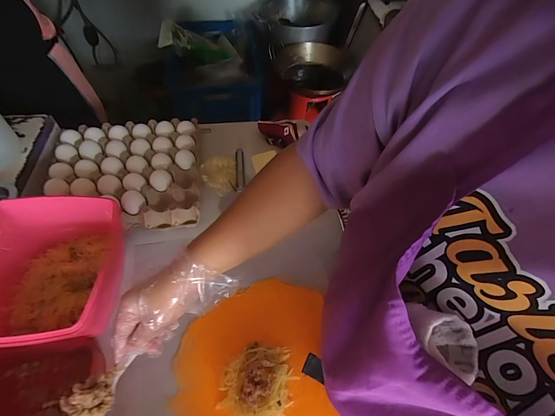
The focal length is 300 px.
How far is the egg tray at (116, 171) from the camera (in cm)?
61.5
